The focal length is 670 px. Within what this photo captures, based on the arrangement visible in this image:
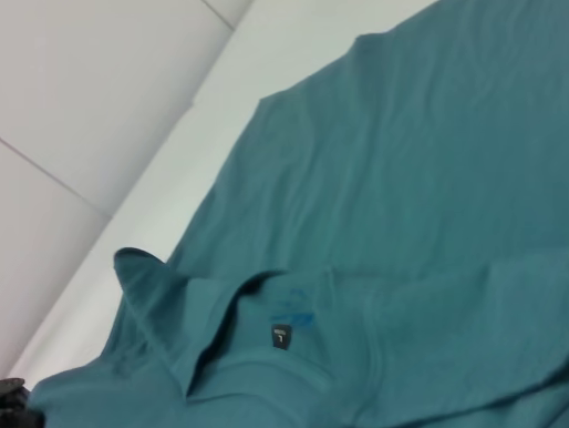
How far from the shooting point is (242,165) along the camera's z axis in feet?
2.17

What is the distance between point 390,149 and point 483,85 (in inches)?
2.98

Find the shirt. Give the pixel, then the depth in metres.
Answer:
(452,189), 0.382 metres

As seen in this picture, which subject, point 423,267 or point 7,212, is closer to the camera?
point 423,267

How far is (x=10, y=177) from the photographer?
3.214 ft

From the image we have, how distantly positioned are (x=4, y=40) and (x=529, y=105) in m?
0.82

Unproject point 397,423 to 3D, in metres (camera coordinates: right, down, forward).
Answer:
(0.051, 0.094, 0.299)

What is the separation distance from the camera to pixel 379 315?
1.146ft

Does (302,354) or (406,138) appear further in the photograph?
(406,138)

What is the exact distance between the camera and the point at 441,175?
398 mm

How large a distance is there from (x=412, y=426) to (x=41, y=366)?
0.63 meters

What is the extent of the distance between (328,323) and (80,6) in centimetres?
81.8

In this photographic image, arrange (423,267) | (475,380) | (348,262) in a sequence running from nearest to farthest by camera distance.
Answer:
(475,380), (423,267), (348,262)

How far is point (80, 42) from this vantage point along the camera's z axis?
1036mm

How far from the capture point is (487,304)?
304 mm

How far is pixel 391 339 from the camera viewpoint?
33.5 centimetres

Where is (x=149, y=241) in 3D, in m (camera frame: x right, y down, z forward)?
(-0.157, 0.032, 0.792)

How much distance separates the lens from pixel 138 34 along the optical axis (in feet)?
3.56
